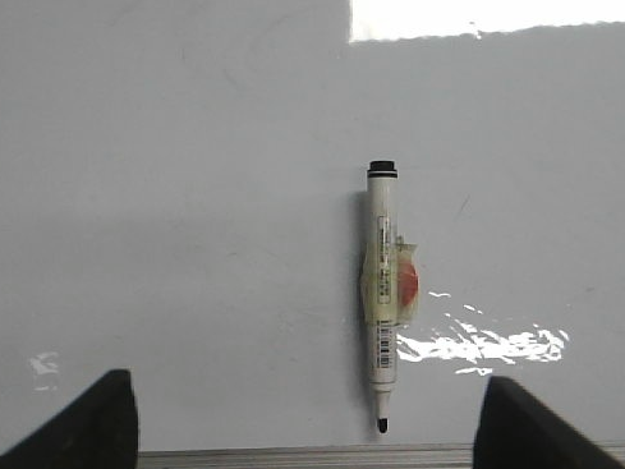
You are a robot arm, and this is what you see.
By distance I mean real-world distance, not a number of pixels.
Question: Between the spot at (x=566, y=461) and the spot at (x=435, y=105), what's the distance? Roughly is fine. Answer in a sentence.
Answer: The straight-line distance between the spot at (x=566, y=461) and the spot at (x=435, y=105) is 28 cm.

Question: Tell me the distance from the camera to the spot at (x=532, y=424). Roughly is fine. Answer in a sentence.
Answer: The spot at (x=532, y=424) is at a depth of 9 cm.

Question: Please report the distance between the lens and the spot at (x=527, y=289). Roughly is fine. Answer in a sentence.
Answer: The spot at (x=527, y=289) has a depth from the camera of 34 cm.

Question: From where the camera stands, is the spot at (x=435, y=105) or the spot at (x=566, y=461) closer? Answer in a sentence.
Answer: Weighing the spot at (x=435, y=105) against the spot at (x=566, y=461) for camera distance, the nearer is the spot at (x=566, y=461).

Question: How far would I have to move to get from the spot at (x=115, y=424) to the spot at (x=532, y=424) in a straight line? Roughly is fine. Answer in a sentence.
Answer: Measured in 3D, the distance from the spot at (x=115, y=424) to the spot at (x=532, y=424) is 6 cm.

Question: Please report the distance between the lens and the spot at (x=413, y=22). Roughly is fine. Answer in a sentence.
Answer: The photo places the spot at (x=413, y=22) at a depth of 35 cm.

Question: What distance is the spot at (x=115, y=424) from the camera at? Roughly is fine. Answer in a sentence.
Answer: The z-distance from the camera to the spot at (x=115, y=424) is 10 cm.

